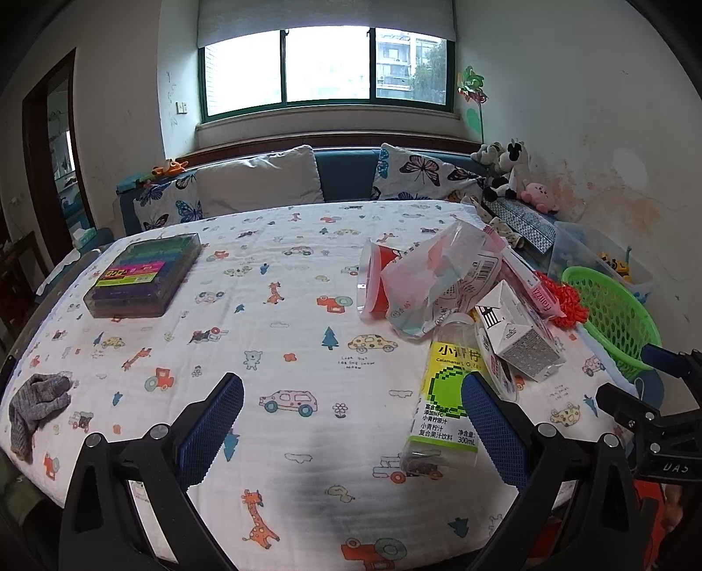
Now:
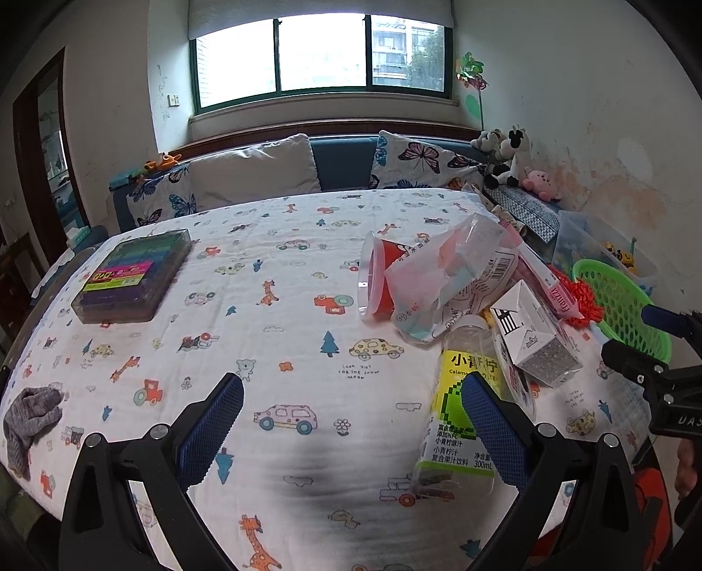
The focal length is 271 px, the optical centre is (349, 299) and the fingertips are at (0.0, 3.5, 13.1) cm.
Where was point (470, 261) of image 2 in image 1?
[455, 263]
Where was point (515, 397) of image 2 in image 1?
[497, 383]
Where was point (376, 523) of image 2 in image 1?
[369, 498]
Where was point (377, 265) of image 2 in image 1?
[374, 268]
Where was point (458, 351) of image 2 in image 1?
[445, 343]
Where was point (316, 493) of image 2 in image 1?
[314, 469]
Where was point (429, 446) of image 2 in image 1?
[417, 422]
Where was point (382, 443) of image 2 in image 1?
[376, 424]
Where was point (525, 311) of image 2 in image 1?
[506, 307]
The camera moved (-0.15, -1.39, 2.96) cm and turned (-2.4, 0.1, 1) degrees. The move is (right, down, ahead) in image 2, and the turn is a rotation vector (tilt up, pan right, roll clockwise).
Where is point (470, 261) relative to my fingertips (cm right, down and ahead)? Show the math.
In image 1: (455, 263)
Lens distortion: too large to triangulate
Estimated depth: about 19.8 cm
Right of the camera: about 9.5 cm
Down from the camera: about -3.0 cm
From the fingertips = (right, down, depth) - fingertips = (9.5, -3.0, 19.8) - (0.0, 3.5, 13.1) = (9.5, -6.5, 6.7) cm
Would the fingertips close on that exact spot? no
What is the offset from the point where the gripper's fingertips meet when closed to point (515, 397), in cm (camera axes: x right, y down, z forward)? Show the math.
In image 1: (497, 383)
Lens distortion: too large to triangulate
Estimated depth: about 14.6 cm
Right of the camera: about 10.9 cm
Down from the camera: about 6.5 cm
From the fingertips = (right, down, depth) - fingertips = (10.9, 6.5, 14.6) - (0.0, 3.5, 13.1) = (10.9, 3.0, 1.5) cm
Would the fingertips close on that exact spot? no
